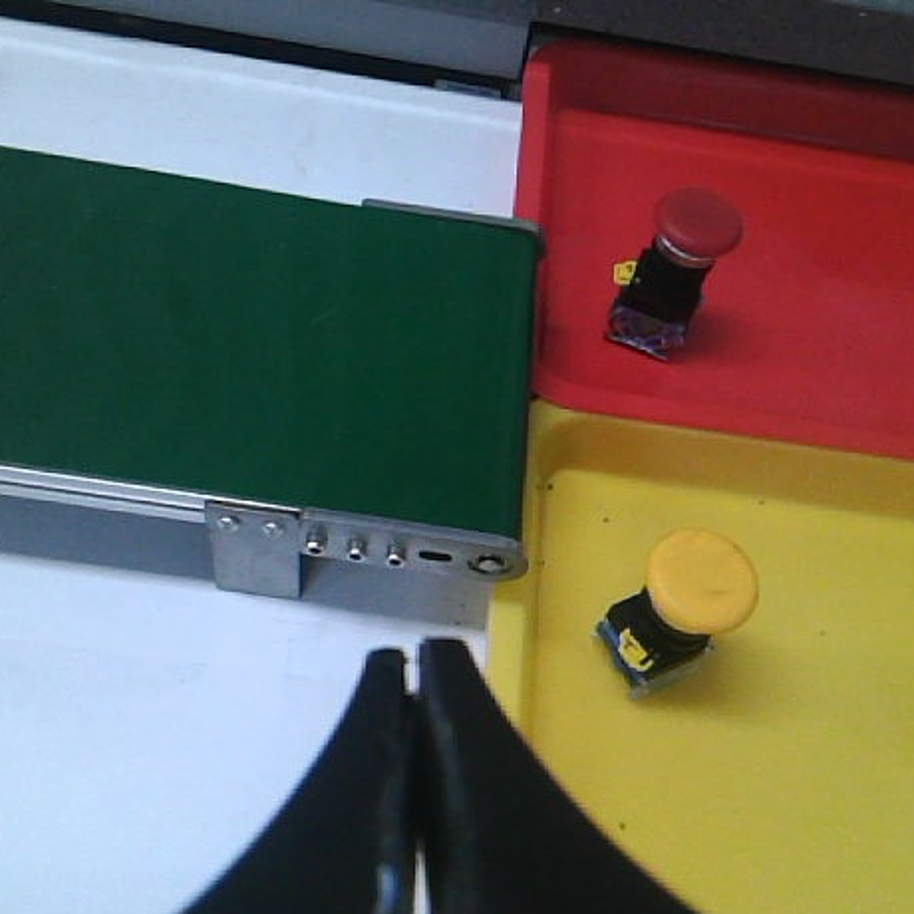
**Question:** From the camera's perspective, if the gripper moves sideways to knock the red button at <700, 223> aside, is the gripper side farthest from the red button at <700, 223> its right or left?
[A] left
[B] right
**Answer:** A

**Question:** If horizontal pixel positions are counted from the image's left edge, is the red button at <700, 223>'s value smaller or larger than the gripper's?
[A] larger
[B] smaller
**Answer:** A

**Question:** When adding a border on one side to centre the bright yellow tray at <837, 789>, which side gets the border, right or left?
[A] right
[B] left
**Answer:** A

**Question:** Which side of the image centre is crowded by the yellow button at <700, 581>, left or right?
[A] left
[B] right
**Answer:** B

